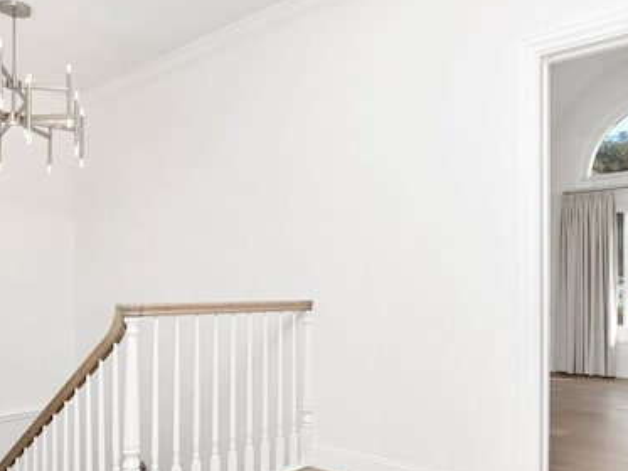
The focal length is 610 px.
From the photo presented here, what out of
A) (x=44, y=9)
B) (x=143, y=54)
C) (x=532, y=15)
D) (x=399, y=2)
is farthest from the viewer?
(x=143, y=54)

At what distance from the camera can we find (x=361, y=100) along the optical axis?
11.7 ft

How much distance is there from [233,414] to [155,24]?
9.15 ft

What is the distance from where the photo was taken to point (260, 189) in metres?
4.13

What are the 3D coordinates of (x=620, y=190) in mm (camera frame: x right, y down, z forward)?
(3625, -516, 7205)

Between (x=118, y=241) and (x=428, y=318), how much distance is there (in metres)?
3.28

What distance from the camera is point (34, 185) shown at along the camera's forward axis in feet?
18.9

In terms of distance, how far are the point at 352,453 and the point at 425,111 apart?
1.95m

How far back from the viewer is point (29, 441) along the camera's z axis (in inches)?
137

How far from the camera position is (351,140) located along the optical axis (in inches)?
142

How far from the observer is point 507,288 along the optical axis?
2884 millimetres

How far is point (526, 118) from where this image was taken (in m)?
2.88

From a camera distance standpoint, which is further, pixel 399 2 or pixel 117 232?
pixel 117 232

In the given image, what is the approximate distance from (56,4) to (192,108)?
1123mm

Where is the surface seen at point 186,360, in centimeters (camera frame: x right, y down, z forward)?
(-99, 98, 466)

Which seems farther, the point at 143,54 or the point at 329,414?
the point at 143,54

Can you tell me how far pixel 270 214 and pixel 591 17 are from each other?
85.0 inches

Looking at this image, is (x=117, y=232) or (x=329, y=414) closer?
(x=329, y=414)

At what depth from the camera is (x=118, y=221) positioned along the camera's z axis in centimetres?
544

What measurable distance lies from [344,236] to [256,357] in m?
1.05

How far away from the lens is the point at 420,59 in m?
3.32

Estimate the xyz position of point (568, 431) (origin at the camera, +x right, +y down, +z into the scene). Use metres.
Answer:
(1.92, 1.48, 4.46)

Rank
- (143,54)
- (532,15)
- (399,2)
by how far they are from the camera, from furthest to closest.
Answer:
(143,54)
(399,2)
(532,15)
